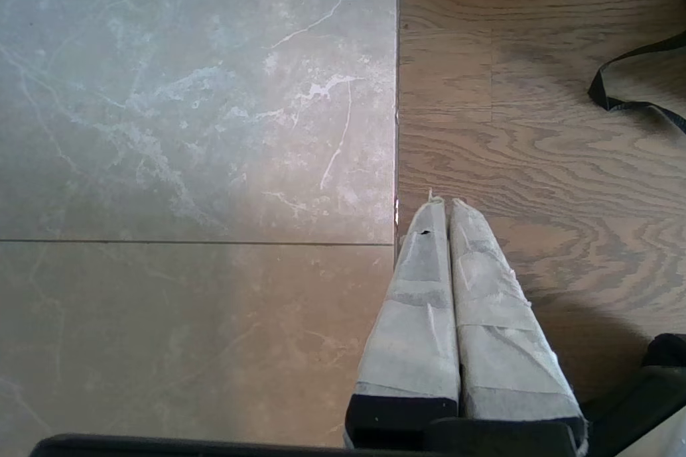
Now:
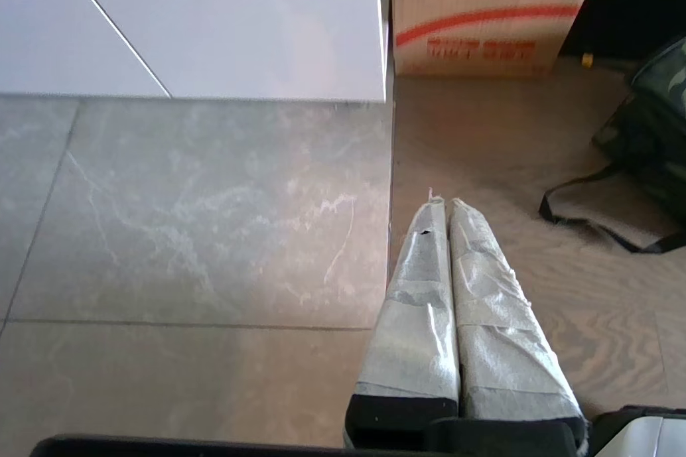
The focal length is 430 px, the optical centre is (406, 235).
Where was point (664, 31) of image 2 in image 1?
out of view
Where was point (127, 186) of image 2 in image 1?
[65, 70]
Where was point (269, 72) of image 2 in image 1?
out of view
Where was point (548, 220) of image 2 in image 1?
[599, 105]
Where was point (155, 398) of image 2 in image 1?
[150, 320]
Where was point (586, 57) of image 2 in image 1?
out of view
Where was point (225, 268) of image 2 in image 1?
[202, 174]
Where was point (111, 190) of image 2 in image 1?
[47, 77]
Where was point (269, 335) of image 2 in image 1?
[262, 252]
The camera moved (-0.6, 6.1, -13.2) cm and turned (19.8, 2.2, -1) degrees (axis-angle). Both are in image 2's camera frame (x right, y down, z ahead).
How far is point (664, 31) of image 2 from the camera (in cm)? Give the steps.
Same point in image 1: out of view, so can't triangulate
Depth ≈ 79.2 cm
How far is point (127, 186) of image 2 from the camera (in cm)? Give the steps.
Same point in image 1: (65, 70)
Lens distortion: small
With the camera's turn undone = (65, 70) rotated by (-19.8, -2.2, 1) degrees = (64, 218)
Parallax in x = 64 - 127 = -63 px
Pixels from centre = 64 - 406 = -342 px
Depth = (focal length · move right - pixels from centre · move ahead) / parallax = (430 · (-0.6) - (-342) · (-13.2)) / (-63) = (-258 - 4514.4) / (-63) = -4772.4 / (-63) = 75.8 cm
